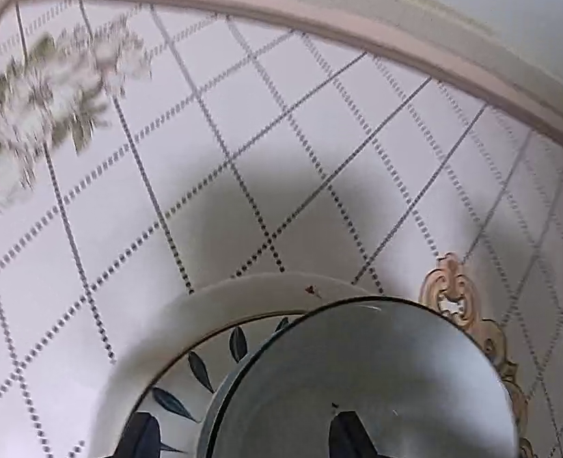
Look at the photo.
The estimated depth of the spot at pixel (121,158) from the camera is 0.270 m.
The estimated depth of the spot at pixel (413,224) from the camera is 0.306 m.
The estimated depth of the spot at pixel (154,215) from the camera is 0.261 m.
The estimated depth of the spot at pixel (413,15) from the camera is 0.371 m.
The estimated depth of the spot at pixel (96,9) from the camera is 0.319 m.
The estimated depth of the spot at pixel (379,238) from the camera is 0.294 m.
